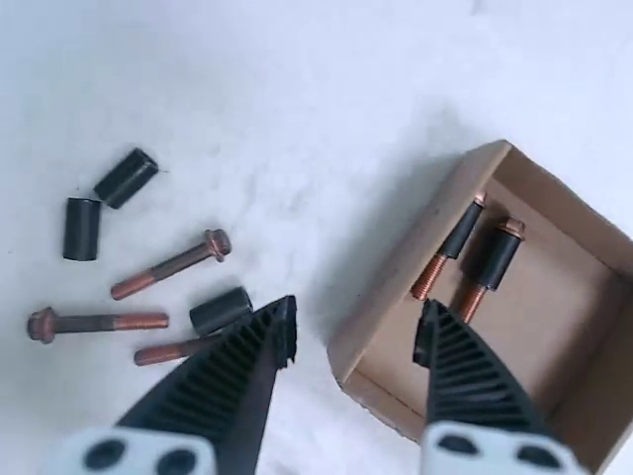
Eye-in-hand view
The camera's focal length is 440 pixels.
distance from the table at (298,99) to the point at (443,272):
13.7 centimetres
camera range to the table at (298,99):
26.4 centimetres
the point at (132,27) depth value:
25.5 centimetres
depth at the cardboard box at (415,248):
24.0 centimetres
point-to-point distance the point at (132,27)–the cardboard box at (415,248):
20.3 centimetres
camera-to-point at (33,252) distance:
26.1 centimetres
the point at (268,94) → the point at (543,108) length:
16.7 centimetres
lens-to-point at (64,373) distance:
26.6 centimetres
